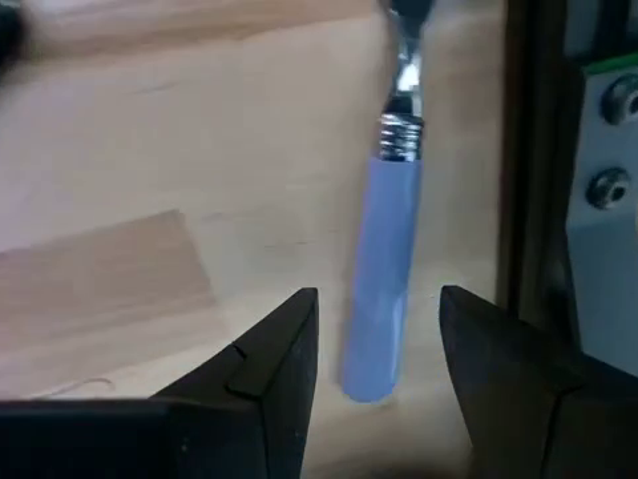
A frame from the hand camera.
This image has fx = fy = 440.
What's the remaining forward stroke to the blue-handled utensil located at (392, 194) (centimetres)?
1.0
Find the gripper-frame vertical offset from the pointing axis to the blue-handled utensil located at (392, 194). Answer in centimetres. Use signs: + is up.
2.8
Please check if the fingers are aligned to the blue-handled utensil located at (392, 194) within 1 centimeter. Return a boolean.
False
